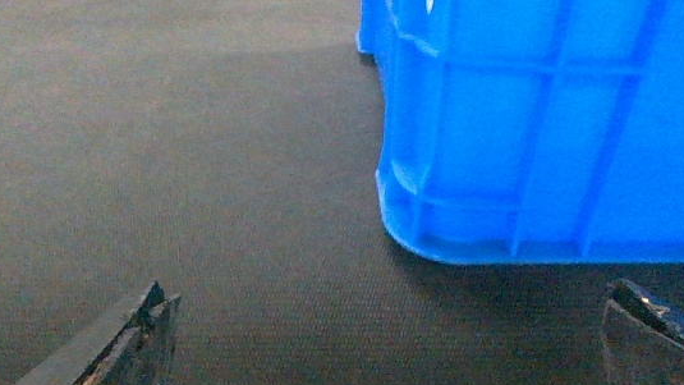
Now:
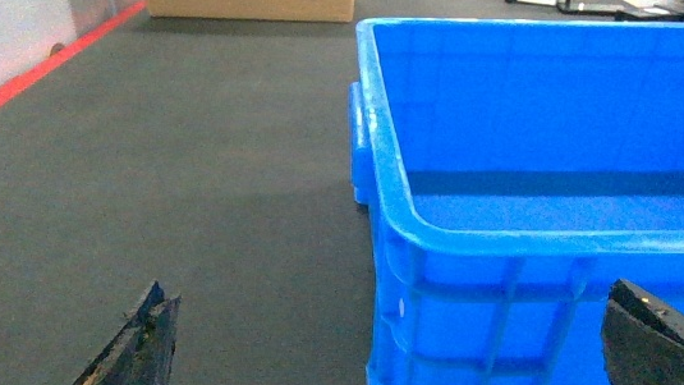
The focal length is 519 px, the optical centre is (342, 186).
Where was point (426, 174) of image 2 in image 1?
hidden
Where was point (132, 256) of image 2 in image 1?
[90, 95]
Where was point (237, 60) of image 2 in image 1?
out of view
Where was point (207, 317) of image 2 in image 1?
[176, 140]
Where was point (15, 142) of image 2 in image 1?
out of view
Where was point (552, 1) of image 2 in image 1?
out of view
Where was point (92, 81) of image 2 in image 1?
out of view
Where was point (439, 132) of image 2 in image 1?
out of view
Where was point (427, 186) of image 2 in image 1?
hidden
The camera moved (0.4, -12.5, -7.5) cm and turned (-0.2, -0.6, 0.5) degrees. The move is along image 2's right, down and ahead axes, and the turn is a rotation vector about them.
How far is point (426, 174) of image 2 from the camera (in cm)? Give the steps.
Same point in image 1: hidden, so can't triangulate
Depth ≈ 54.2 cm
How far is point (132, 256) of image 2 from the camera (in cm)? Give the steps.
Same point in image 1: (90, 95)
Lens distortion: small
Corrected for the turn = (90, 95) rotated by (0.2, 0.6, -0.5) degrees = (96, 96)
Parallax in y = 96 - 256 = -160 px
Pixels from centre = 96 - 186 = -90 px
Depth = (focal length * move down - pixels from centre * move ahead) / parallax = (519 * (-12.5) - (-90) * (-7.5)) / (-160) = (-6487.5 - 675) / (-160) = -7162.5 / (-160) = 44.8 cm
